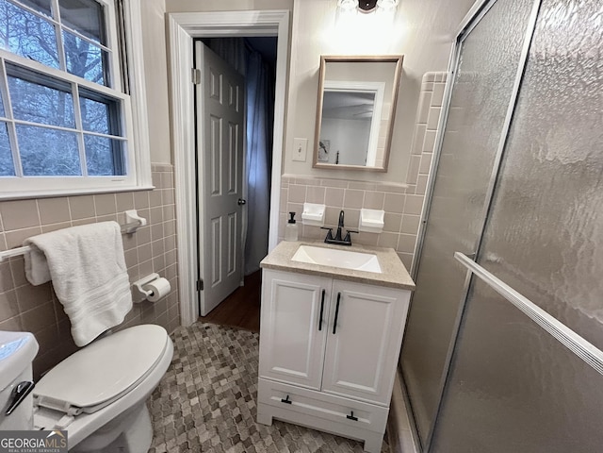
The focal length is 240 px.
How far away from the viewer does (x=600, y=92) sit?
0.47 m

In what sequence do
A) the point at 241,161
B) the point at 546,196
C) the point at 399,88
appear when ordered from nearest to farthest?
the point at 546,196 < the point at 399,88 < the point at 241,161

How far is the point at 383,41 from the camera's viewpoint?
122 centimetres

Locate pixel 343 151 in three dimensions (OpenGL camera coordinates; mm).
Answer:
(241, 431, -1358)

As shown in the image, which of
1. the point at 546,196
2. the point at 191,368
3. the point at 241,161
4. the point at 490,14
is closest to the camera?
the point at 546,196

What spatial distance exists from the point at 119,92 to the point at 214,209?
91 centimetres

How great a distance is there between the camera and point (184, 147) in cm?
155

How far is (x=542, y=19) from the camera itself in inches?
25.4

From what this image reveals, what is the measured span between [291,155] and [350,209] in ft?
1.59

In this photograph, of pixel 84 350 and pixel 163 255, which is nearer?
pixel 84 350

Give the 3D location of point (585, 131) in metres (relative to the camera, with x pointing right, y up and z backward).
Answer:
(0.60, 0.20, -0.49)

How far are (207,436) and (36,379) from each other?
747 mm

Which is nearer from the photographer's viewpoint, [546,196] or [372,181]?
[546,196]

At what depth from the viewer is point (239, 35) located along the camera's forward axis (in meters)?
1.43

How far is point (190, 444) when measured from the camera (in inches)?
42.6

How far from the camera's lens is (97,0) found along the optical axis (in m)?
1.10

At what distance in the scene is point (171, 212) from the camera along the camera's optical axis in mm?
1597

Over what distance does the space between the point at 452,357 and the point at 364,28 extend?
157 cm

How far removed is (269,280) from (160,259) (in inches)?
37.0

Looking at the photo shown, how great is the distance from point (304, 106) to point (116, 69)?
0.97 meters

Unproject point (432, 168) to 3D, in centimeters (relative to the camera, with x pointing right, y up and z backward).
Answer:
(72, 32, -130)

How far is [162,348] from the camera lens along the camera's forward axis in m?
1.02
